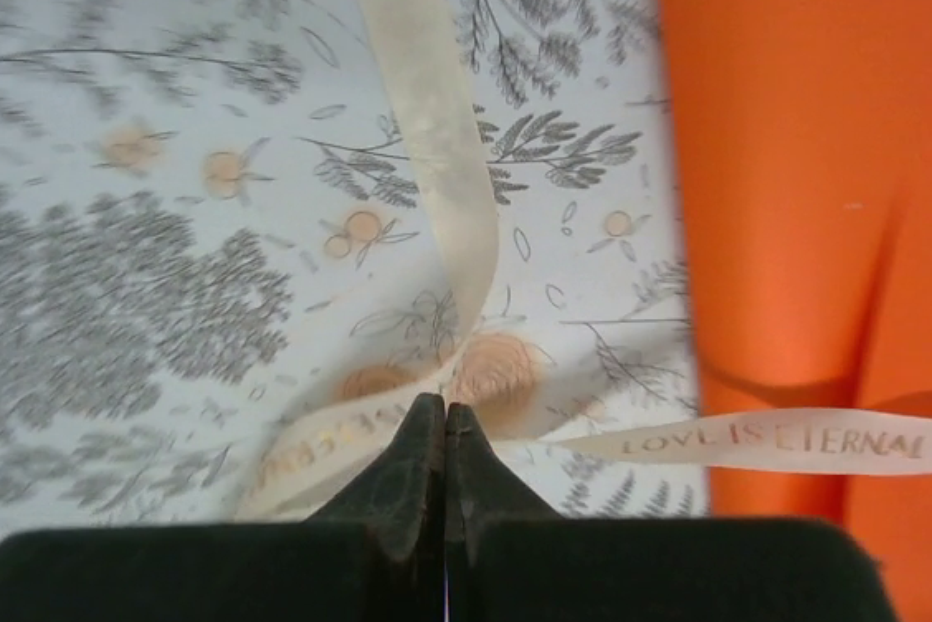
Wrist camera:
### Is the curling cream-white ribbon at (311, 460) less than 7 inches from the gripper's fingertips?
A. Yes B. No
A

